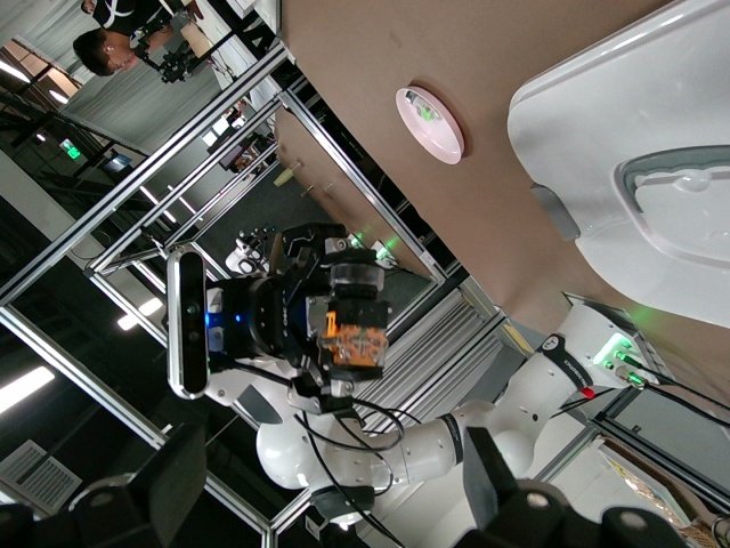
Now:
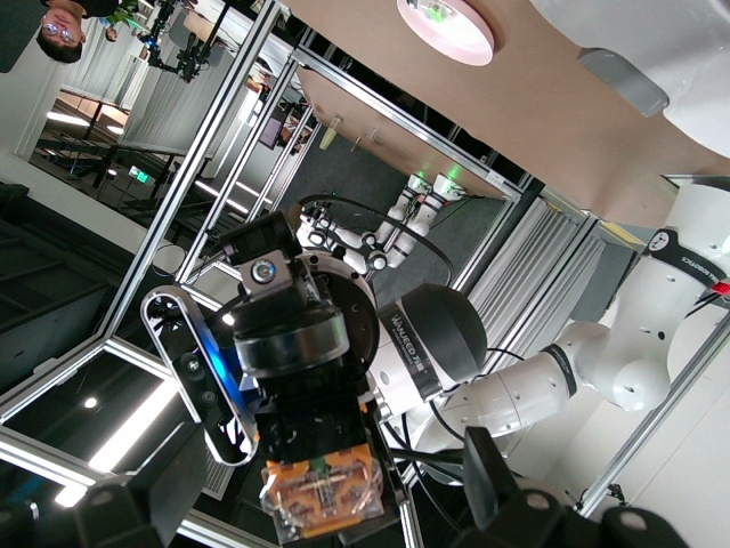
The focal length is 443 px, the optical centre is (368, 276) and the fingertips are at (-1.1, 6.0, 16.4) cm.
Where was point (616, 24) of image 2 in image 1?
[559, 176]
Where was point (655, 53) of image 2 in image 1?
[577, 202]
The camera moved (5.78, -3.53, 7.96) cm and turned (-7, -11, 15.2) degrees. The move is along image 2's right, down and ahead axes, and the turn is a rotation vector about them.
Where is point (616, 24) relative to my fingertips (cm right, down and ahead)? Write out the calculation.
Match in image 1: (559, 176)
Lens distortion: small
Without the rotation = (559, 176) rotated by (7, 11, -15.2) degrees = (634, 36)
Parallax in x = 634 - 616 = 18 px
Pixels from centre = 634 - 368 = 266 px
Depth = (focal length × move right - pixels from centre × move ahead) / parallax = (443 × 5.78 - 266 × 7.96) / 18 = (2560.54 - 2117.36) / 18 = 443.18 / 18 = 24.6 cm
Right of the camera ≈ 14.0 cm
Down from the camera ≈ -14.1 cm
From the fingertips = (right, down, depth) - fingertips = (14.0, -14.1, 24.6) - (-1.1, 6.0, 16.4) = (15.1, -20.1, 8.2) cm
Would the fingertips close on that exact spot? no
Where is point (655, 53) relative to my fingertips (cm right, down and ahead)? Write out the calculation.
Match in image 1: (577, 202)
Lens distortion: small
Without the rotation = (577, 202) rotated by (7, 11, -15.2) degrees = (663, 59)
Parallax in x = 663 - 655 = 8 px, too small to triangulate
Depth by eye ≈ 24.7 cm
Right of the camera ≈ 16.2 cm
Down from the camera ≈ -12.6 cm
From the fingertips = (right, down, depth) - fingertips = (16.2, -12.6, 24.7) - (-1.1, 6.0, 16.4) = (17.3, -18.6, 8.3) cm
Would the fingertips close on that exact spot? no
